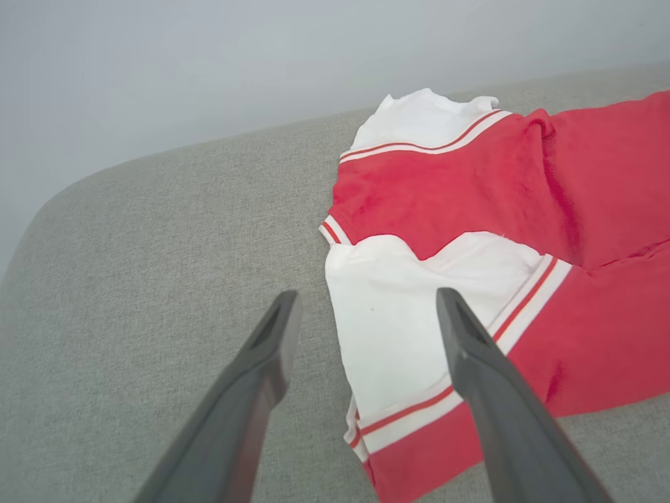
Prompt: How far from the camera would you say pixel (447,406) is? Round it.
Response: Along the camera's viewing axis, pixel (447,406) is 7 in out.

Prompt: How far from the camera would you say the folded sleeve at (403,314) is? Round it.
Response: Along the camera's viewing axis, the folded sleeve at (403,314) is 8 in out.

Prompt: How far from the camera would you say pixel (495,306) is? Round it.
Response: Along the camera's viewing axis, pixel (495,306) is 8 in out.

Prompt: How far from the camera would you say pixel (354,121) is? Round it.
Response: Along the camera's viewing axis, pixel (354,121) is 15 in out.

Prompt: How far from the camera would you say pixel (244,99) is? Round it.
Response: Along the camera's viewing axis, pixel (244,99) is 21 in out.

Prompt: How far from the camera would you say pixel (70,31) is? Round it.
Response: Along the camera's viewing axis, pixel (70,31) is 17 in out.

